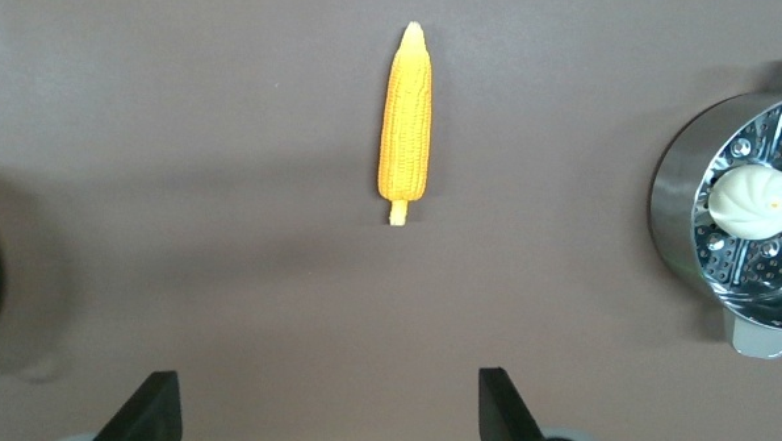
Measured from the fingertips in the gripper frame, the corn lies 56 mm right, 81 mm up and 361 mm forward.
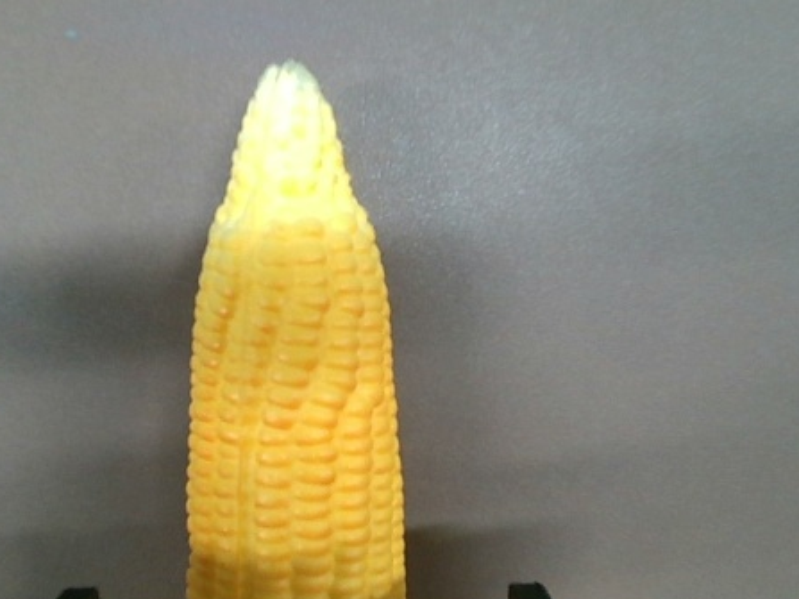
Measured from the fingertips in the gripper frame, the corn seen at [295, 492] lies 1 mm left, 33 mm up and 22 mm back.
